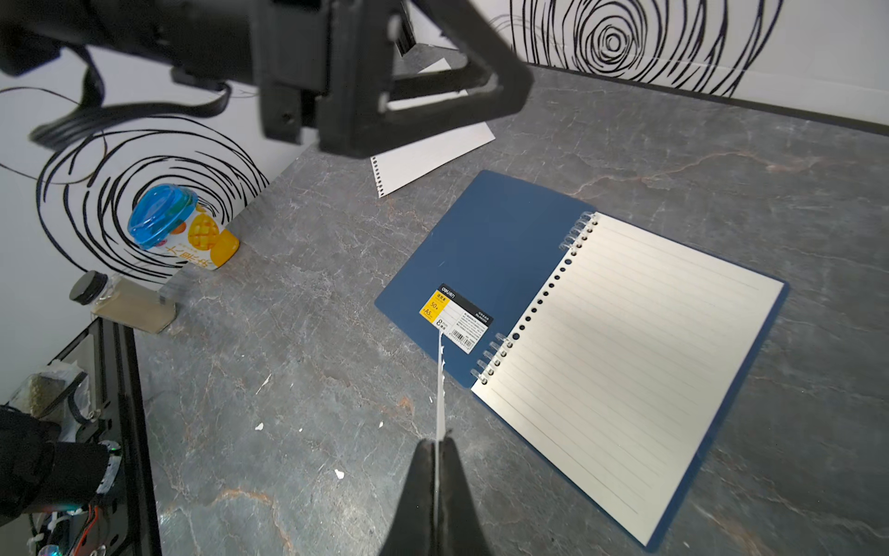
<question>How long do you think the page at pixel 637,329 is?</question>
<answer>204 millimeters.</answer>
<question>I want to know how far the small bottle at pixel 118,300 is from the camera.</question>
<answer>It's roughly 421 millimeters from the lens.</answer>
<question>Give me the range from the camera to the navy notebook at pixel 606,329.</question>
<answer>Somewhere near 261 millimeters.</answer>
